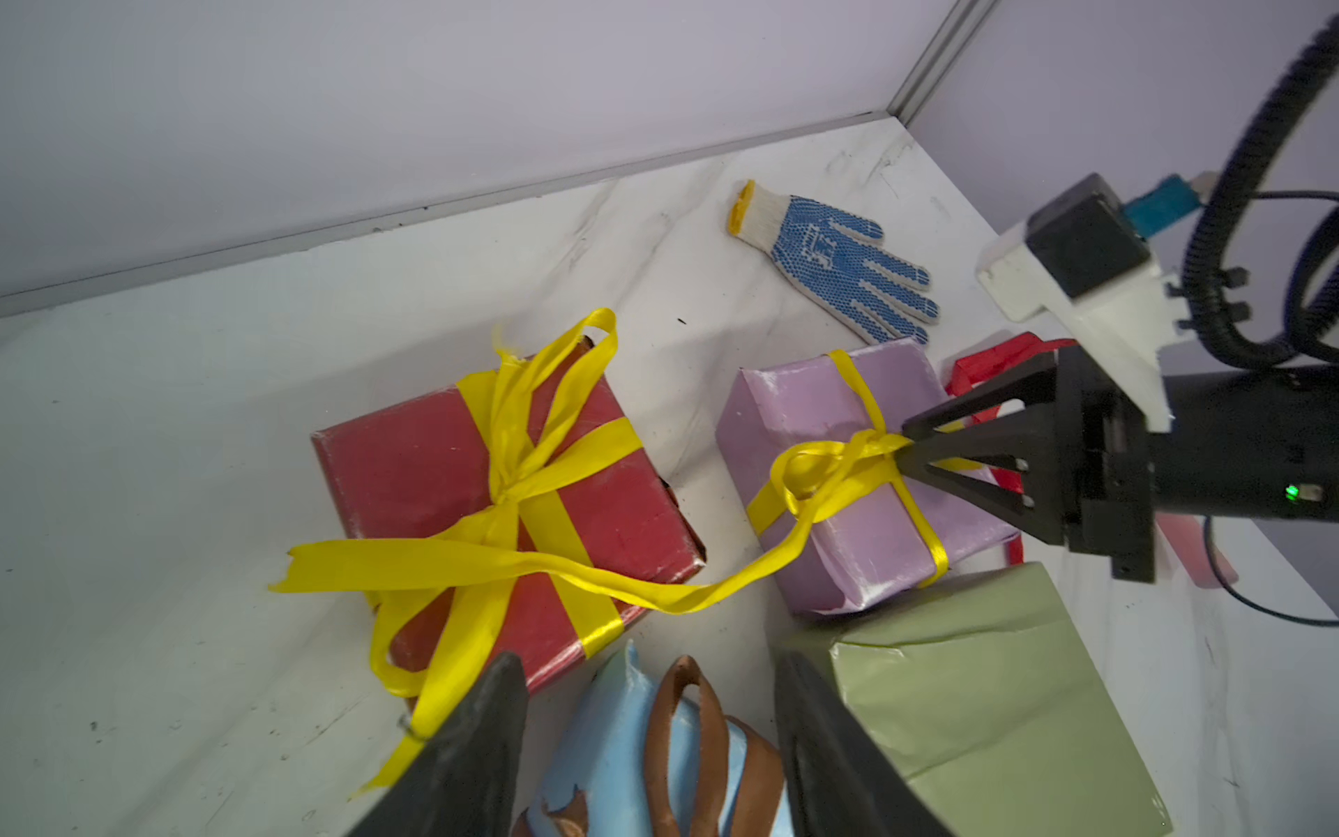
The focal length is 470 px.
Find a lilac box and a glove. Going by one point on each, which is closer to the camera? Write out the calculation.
Lilac box: pixel (867, 553), depth ≈ 25.0 cm
Glove: pixel (816, 239), depth ≈ 45.6 cm
Compare the depths: 25.0 < 45.6
Closer to the camera: lilac box
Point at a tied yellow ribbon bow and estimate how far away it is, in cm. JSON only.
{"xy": [471, 559], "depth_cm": 18.8}
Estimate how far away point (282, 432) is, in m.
0.27
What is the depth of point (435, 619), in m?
0.19
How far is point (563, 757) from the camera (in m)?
0.20
